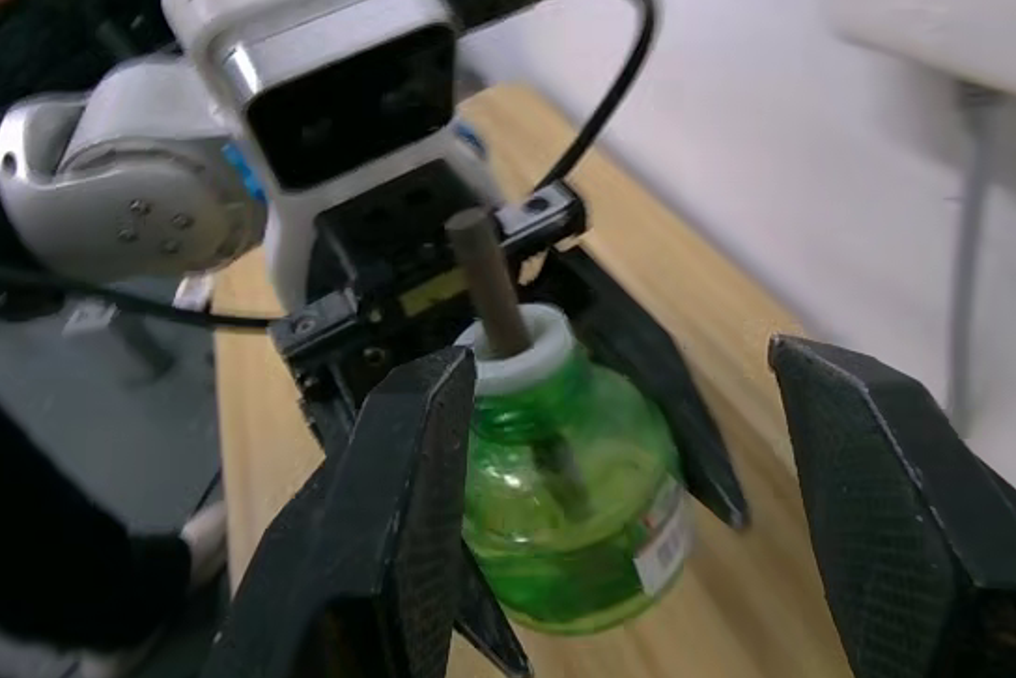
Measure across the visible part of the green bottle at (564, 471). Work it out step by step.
Real size: about 6.2 cm
Edge pixels: (526, 308), (602, 627)
Apparent size = sqrt((602 - 526)^2 + (627 - 308)^2) = 328 px
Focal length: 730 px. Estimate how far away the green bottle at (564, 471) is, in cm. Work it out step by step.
Distance = focal length * real size / apparent size = 730 * 6.2 / 328 = 13.8 cm
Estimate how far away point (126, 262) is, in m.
0.23
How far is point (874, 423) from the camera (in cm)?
7.4
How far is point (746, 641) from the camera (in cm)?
27.9
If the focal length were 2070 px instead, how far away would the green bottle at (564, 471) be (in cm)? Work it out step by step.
Distance = focal length * real size / apparent size = 2070 * 6.2 / 328 = 39.1 cm
